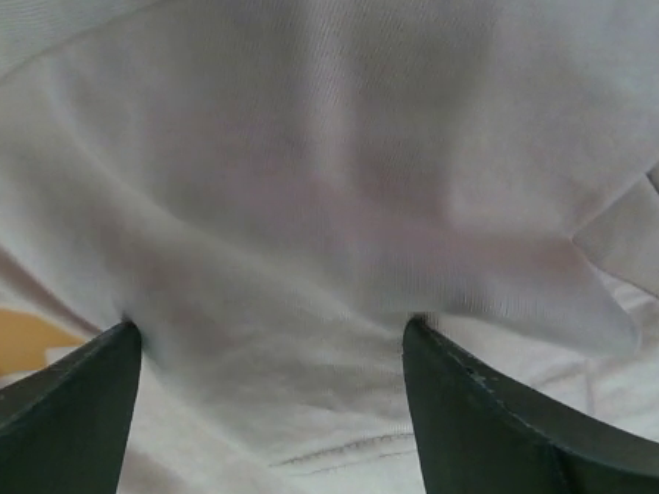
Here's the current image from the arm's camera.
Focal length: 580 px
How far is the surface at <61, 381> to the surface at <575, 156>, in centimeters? 11.5 centimeters.
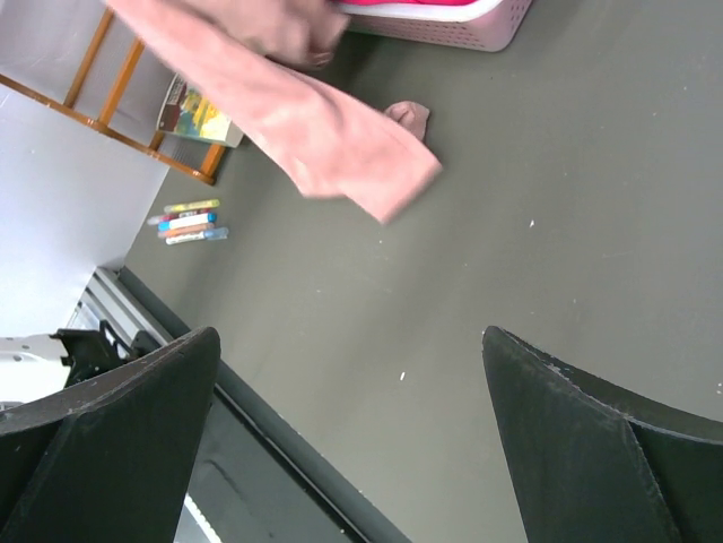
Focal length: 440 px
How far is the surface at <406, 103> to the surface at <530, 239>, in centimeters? 20.2 centimeters.
